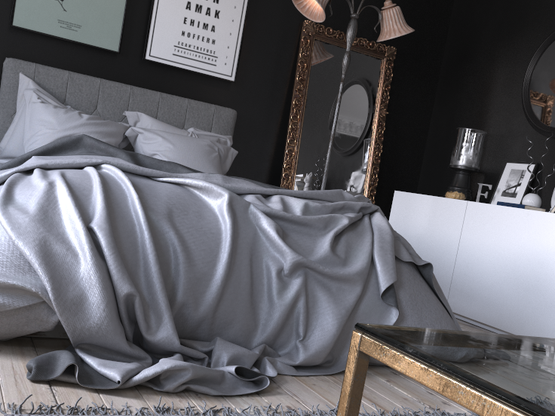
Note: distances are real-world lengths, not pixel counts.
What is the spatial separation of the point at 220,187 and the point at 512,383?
222cm

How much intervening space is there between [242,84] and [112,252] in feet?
11.5

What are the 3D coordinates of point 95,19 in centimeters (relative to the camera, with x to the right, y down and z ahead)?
(-136, -140, 508)

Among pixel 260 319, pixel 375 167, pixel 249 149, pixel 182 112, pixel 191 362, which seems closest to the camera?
pixel 191 362

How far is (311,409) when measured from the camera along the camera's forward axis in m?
2.28

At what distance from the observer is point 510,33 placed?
5818mm

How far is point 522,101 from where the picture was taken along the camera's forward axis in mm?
5512

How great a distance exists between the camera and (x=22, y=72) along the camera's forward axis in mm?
4788

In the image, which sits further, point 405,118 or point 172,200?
point 405,118

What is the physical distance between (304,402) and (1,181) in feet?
5.00

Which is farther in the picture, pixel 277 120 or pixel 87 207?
pixel 277 120

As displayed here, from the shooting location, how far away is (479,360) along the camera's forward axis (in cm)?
85

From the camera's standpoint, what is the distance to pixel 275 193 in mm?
3241

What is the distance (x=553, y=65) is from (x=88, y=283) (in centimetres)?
433

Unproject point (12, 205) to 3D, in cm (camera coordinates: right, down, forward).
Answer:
(-99, -1, 249)

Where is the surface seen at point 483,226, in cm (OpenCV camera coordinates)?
(149, 13, 484)

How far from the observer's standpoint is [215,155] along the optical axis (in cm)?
494

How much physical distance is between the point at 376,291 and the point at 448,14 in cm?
436

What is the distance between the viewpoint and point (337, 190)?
3.55m

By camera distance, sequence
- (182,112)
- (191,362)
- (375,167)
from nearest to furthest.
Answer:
1. (191,362)
2. (182,112)
3. (375,167)

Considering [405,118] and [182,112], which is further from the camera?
[405,118]

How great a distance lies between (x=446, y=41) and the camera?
21.6ft

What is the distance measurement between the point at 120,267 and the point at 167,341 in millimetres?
318
